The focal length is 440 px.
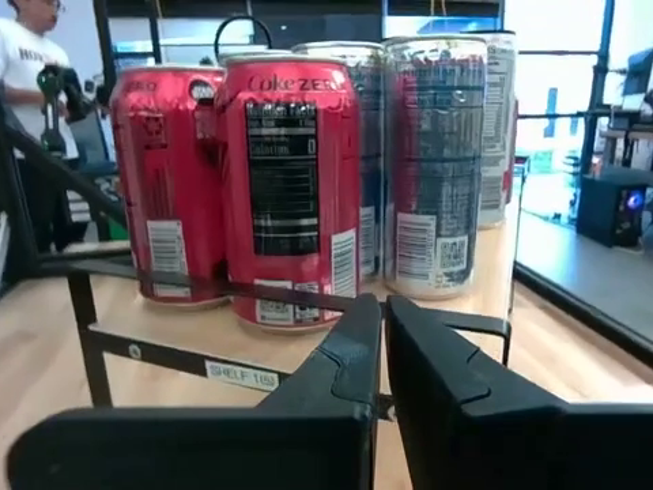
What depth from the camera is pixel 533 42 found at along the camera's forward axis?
4123mm

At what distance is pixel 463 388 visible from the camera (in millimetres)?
62

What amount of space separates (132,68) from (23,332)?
43.1 cm

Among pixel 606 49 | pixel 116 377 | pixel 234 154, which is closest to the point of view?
pixel 234 154

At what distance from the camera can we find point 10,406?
0.389 m

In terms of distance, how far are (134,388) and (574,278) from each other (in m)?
2.713

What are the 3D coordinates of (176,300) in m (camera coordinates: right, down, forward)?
(-0.079, 0.029, 0.239)

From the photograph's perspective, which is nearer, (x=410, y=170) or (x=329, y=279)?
(x=329, y=279)

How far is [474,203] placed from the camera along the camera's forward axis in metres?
0.239

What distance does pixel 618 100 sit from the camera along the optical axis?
383.2 cm

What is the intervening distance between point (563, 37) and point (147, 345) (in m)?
4.882

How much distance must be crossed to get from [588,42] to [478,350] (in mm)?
4942

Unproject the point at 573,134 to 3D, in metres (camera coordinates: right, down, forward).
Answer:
(2.391, -1.073, 4.129)

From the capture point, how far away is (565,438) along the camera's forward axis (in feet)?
0.113

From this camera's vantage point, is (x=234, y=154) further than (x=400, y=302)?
Yes

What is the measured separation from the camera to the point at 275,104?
174mm

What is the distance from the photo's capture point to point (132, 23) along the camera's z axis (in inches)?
138.70

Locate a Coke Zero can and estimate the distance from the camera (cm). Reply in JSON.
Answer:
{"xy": [290, 192], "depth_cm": 18.6}
